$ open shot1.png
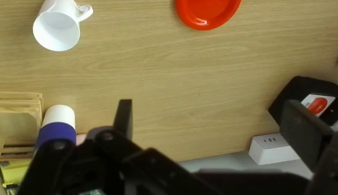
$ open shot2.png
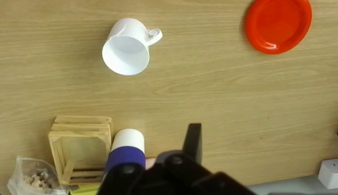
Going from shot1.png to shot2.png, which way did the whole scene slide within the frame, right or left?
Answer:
Right
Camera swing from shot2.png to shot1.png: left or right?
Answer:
Right
